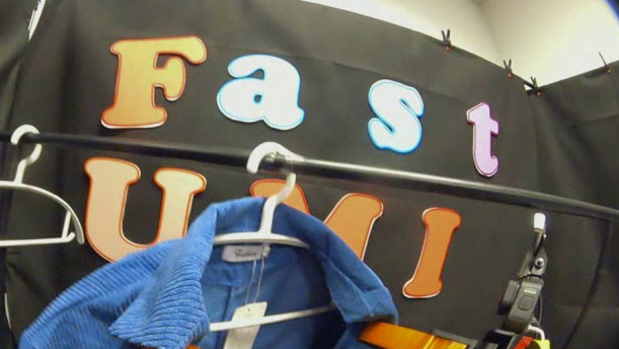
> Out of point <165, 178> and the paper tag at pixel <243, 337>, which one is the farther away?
Point <165, 178> sits farther back.
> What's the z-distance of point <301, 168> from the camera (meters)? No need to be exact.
Roughly 0.30 m.
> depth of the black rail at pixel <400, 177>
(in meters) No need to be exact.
I'd say 0.30 m.
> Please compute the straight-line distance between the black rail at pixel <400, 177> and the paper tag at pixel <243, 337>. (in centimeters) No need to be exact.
They're about 23 cm apart.
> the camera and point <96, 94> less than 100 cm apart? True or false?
True.
